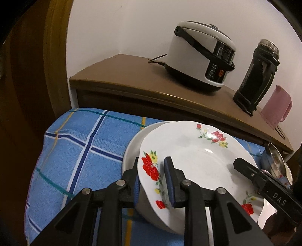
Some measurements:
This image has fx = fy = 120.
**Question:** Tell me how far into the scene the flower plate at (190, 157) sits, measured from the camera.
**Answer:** 16.0 cm

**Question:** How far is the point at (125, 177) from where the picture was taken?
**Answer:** 8.6 cm

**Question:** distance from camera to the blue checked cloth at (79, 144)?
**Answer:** 15.2 cm

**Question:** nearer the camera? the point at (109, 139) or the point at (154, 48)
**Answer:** the point at (109, 139)

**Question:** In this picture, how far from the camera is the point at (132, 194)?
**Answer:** 6.8 cm

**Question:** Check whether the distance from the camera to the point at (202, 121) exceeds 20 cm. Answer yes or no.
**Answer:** yes

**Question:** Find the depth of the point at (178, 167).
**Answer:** 14.5 cm

